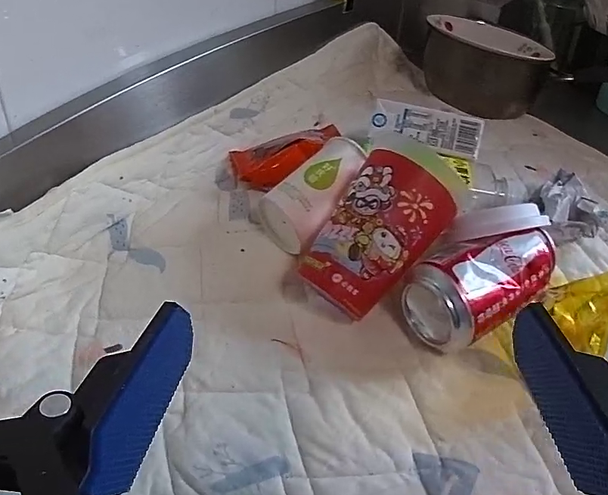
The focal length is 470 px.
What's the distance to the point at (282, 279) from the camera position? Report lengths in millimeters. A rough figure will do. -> 359
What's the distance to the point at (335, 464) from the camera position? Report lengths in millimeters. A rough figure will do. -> 256
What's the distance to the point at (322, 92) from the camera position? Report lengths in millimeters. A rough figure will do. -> 553
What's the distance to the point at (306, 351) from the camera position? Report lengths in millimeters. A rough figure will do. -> 314
